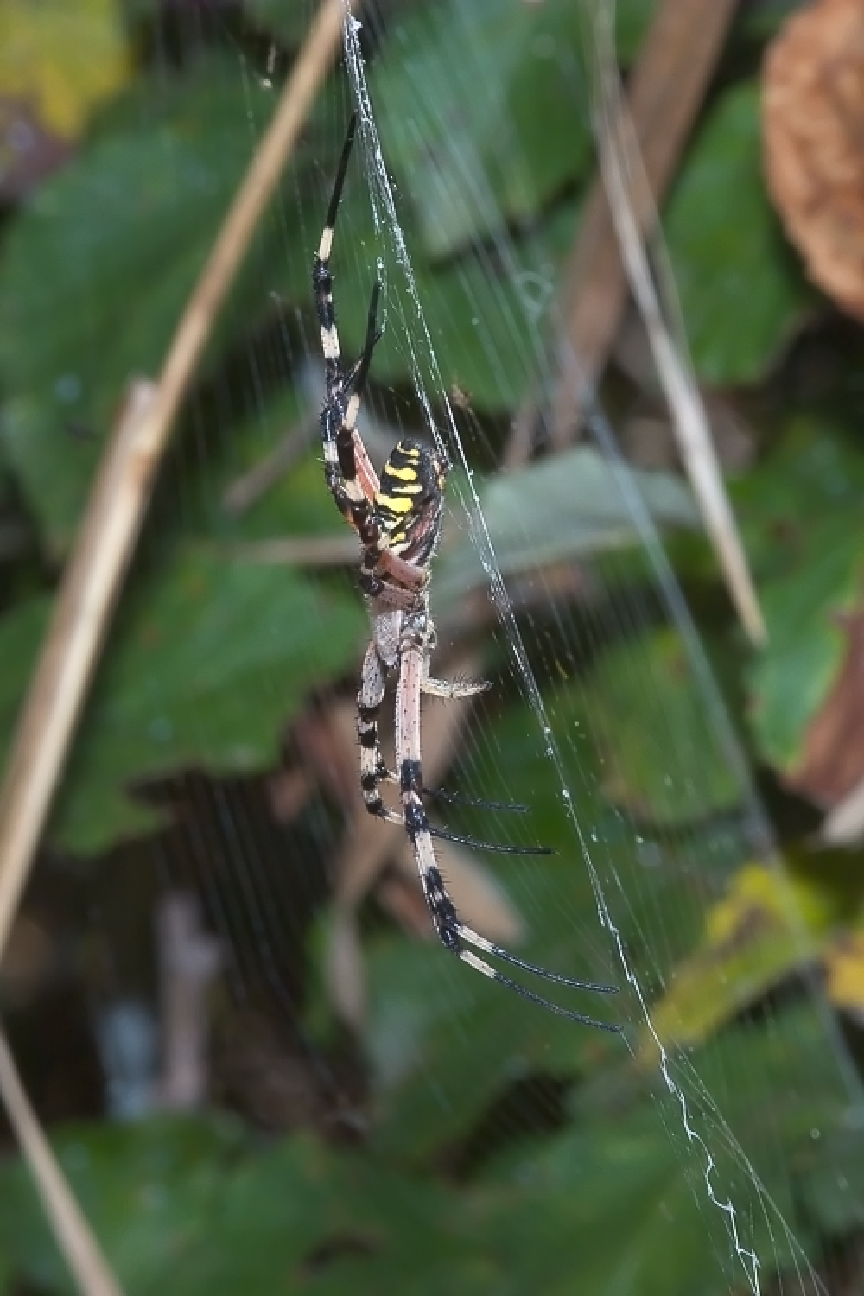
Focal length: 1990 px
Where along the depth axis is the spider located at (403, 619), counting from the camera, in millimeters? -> 137 millimeters
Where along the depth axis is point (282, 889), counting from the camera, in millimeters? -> 183 millimeters
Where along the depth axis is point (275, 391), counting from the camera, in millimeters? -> 162 millimeters
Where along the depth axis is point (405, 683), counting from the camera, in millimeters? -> 141 millimeters
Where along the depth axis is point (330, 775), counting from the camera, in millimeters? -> 171 millimeters
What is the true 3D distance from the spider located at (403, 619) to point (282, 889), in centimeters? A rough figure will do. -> 5 centimeters
